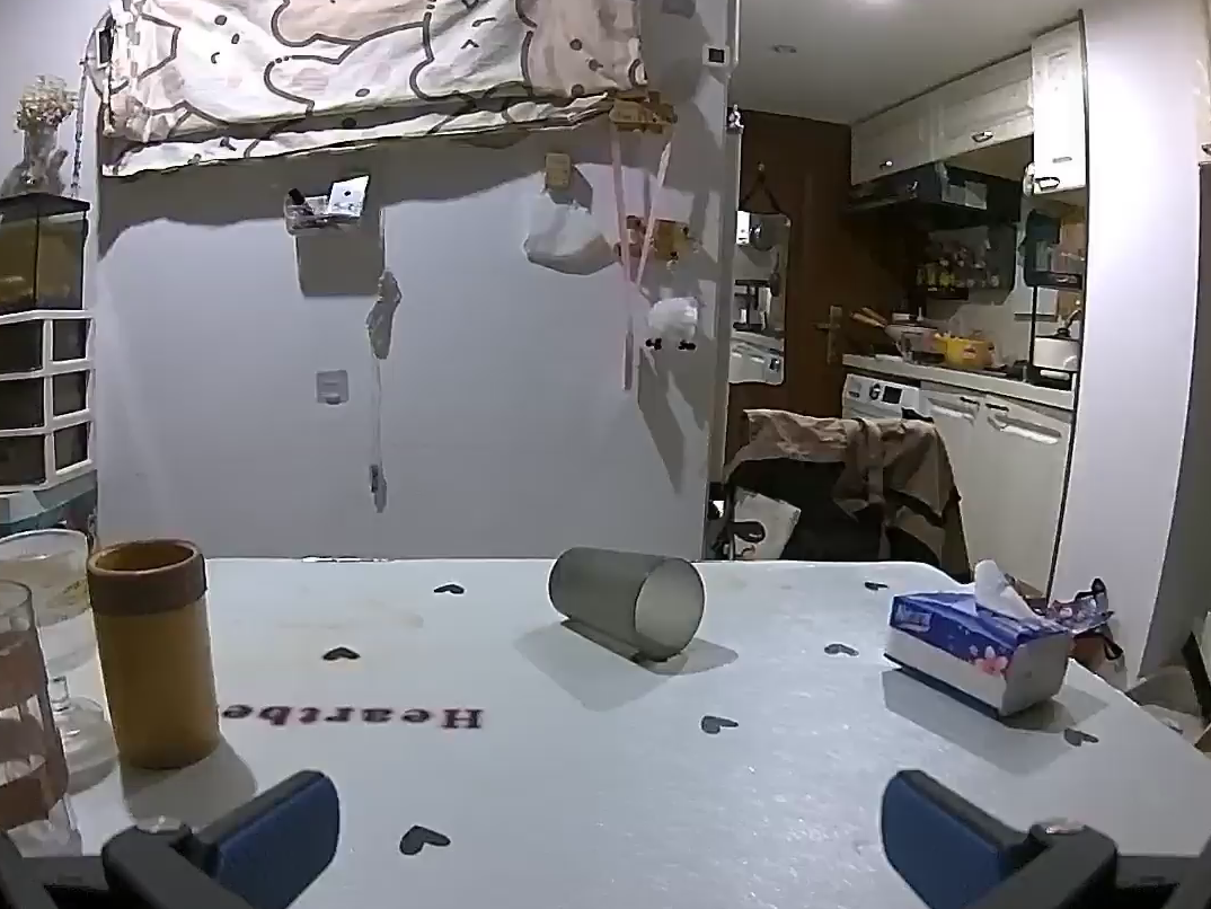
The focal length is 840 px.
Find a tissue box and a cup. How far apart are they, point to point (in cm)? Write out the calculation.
Tissue box: pixel (983, 651), depth ≈ 53.4 cm
Cup: pixel (625, 602), depth ≈ 60.5 cm
Gap across the image ≈ 24.5 cm
Depth gap = 60.5 - 53.4 = 7.1 cm
Straight-line distance = √(gap across the image² + depth gap²) = √(24.5² + 7.1²) = 25.5 cm
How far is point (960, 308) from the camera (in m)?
3.173
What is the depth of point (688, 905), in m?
0.351
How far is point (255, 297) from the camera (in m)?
1.274
